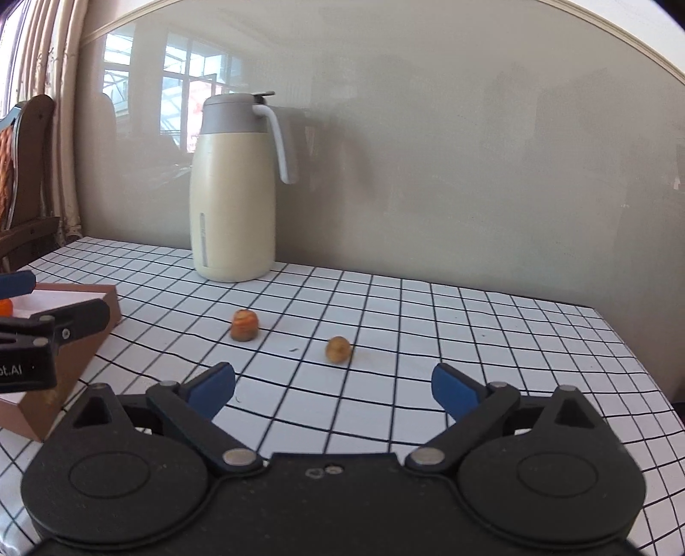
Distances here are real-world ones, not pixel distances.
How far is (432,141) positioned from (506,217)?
17.6cm

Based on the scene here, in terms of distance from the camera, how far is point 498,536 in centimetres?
3.4

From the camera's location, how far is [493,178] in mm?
454

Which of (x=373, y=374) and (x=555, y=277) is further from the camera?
(x=555, y=277)

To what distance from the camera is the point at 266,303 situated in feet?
1.38

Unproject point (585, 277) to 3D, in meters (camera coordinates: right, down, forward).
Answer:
(0.478, -0.026, 0.472)

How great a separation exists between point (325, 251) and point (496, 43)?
486 mm

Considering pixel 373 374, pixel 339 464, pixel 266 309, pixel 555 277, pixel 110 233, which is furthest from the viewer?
pixel 110 233

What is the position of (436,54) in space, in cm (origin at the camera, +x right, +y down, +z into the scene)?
(16.4, -37.9, 38.9)

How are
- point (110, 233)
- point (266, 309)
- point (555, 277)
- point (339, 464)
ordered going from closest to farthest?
point (339, 464) → point (266, 309) → point (555, 277) → point (110, 233)

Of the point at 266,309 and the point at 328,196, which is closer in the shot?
the point at 266,309

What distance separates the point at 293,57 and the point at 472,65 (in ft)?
0.98

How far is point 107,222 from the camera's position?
2.141 feet

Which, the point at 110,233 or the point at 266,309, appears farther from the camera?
the point at 110,233

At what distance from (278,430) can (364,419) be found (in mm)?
72

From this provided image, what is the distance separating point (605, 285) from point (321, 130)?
2.014ft

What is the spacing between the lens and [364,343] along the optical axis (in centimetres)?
35.5

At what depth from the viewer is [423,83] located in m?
0.42

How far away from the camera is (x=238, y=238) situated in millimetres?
438

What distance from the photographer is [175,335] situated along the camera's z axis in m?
0.34

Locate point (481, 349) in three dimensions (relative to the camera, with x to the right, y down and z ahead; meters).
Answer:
(0.177, 0.070, 0.353)

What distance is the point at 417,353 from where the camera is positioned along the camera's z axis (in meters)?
0.34

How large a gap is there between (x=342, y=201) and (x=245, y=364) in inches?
12.95
